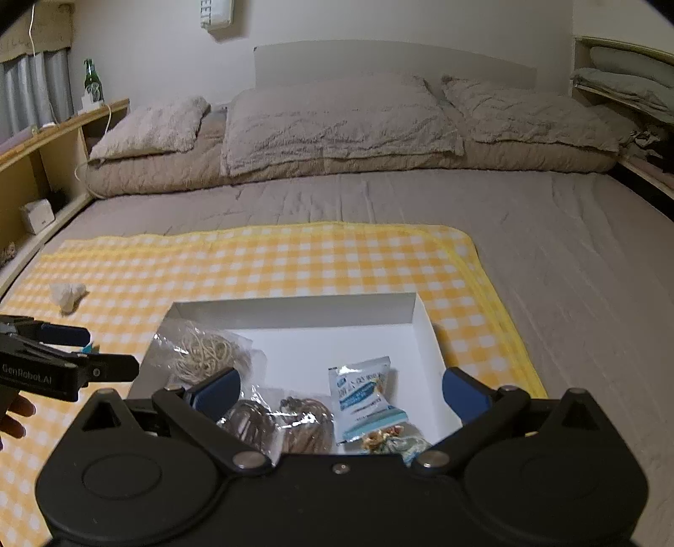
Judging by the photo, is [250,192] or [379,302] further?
[250,192]

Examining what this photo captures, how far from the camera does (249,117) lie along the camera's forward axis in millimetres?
814

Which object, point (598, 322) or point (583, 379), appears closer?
point (583, 379)

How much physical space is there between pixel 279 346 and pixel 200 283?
0.210 m

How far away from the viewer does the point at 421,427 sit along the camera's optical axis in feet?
0.948

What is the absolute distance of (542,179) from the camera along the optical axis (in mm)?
801

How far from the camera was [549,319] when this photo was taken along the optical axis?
391 millimetres

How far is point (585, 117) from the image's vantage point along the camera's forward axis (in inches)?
31.09

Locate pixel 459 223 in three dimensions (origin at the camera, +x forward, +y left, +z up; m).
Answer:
(0.604, -0.236, 0.142)

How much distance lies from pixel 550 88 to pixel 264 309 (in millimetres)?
1529

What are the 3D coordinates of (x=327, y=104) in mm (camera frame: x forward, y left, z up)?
(830, 50, 572)

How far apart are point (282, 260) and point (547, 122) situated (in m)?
1.015

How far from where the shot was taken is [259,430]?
0.277 meters

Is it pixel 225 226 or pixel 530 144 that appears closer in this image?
pixel 225 226

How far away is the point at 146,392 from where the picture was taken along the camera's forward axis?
0.288 metres

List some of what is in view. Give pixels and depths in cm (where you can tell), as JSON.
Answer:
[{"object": "white open box", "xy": [417, 324], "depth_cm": 37.8}, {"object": "wooden shelf", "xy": [42, 139]}, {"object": "green bottle", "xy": [93, 82]}, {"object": "yellow checked cloth", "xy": [261, 261], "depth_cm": 51.9}, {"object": "bed", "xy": [569, 261], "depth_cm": 49.1}, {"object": "small colourful trinket", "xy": [386, 438], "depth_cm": 24.5}]

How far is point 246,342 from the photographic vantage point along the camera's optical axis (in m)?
0.377

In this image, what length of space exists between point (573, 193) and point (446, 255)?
60.1cm
